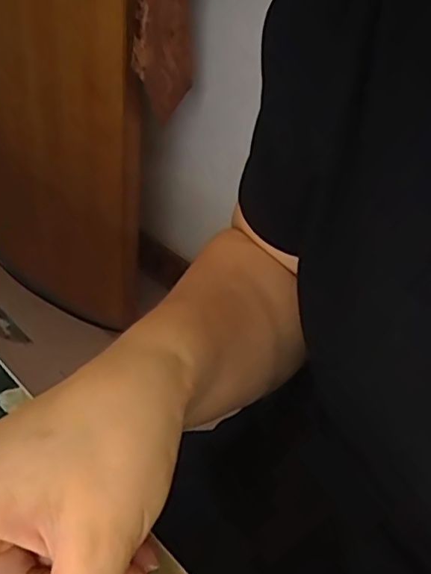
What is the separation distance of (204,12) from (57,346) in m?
0.883

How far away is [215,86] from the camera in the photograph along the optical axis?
3.843ft

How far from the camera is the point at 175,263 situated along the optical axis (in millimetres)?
1630

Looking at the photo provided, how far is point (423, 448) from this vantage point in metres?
0.254

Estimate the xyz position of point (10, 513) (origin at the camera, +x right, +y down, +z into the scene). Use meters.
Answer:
(-0.063, 0.069, 0.179)

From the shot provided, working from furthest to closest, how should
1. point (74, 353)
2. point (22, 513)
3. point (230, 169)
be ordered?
point (74, 353) > point (230, 169) > point (22, 513)

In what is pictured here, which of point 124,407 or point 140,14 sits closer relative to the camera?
point 124,407

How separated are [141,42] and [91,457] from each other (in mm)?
892

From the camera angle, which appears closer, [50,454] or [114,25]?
[50,454]

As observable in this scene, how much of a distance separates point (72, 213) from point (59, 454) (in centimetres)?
117.3

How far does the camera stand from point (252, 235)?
1.183ft

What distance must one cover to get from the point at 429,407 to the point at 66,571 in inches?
6.20

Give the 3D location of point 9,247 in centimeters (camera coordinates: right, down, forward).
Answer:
(-47.3, -9.2, 130.0)

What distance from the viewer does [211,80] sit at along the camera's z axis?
1.153 meters

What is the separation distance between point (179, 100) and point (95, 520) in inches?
40.87

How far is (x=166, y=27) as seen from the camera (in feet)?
3.242

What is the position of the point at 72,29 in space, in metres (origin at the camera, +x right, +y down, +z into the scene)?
(-0.256, -0.460, 0.988)

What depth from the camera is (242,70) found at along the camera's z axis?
47.03 inches

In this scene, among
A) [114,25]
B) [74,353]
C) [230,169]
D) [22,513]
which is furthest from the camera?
[74,353]

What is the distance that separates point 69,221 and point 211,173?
1.138ft

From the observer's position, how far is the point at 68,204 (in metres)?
1.294

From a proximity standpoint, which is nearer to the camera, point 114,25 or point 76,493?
point 76,493

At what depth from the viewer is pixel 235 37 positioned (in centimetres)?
114.2
